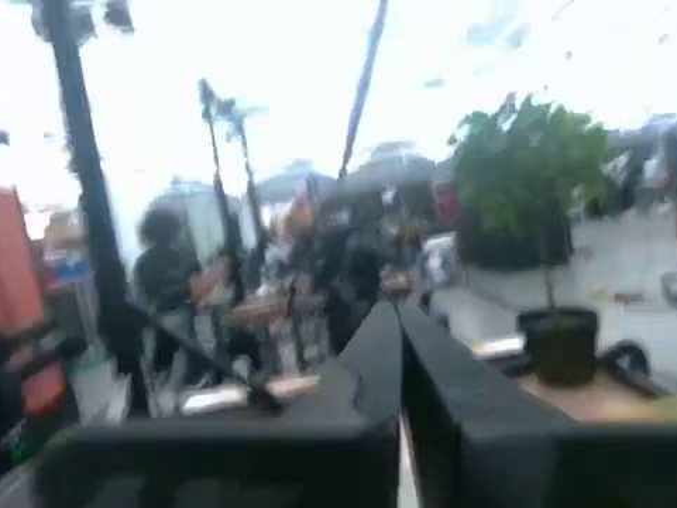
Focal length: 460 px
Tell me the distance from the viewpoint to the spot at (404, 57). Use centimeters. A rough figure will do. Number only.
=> 442
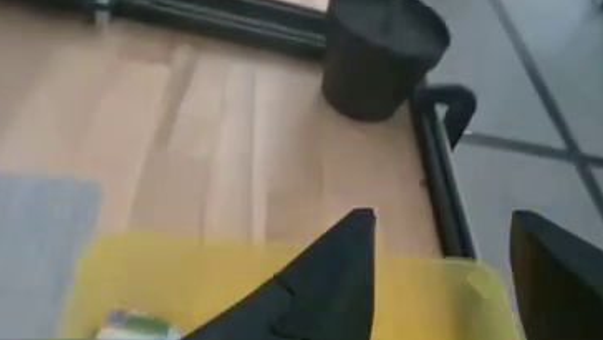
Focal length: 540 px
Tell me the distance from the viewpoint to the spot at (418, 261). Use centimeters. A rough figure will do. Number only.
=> 35
